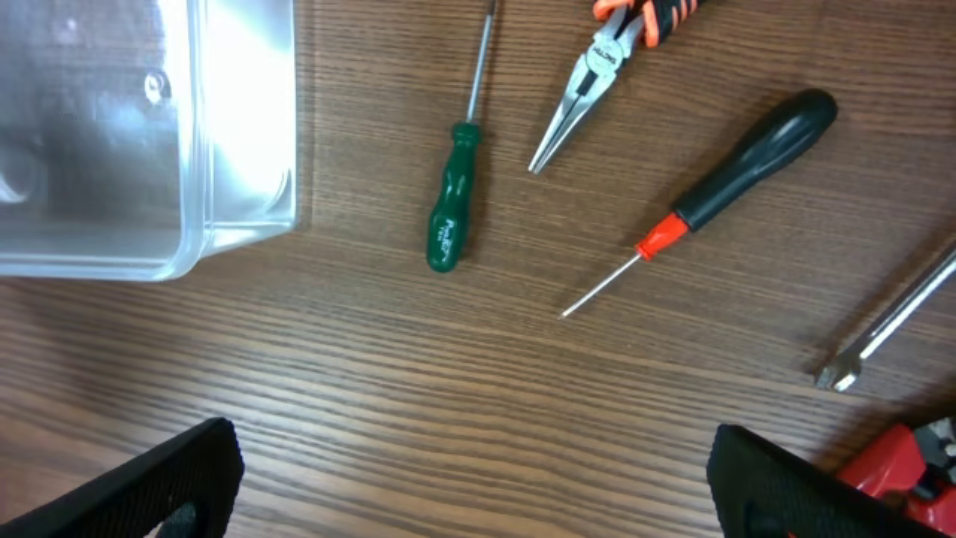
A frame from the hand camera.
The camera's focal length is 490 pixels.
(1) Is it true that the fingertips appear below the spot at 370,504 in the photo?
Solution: No.
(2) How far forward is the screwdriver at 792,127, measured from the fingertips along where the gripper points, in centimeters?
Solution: 13.5
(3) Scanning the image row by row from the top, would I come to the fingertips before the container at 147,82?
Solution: No.
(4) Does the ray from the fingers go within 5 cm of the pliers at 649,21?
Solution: No.
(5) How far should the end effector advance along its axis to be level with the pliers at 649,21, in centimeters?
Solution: 16.4
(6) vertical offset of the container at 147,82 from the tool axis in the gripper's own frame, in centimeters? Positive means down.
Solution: -5.3
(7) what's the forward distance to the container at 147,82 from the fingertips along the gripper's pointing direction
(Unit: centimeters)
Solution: 22.2
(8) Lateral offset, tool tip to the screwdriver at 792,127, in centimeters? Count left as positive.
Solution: -13.2
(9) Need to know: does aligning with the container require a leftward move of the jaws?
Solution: Yes.
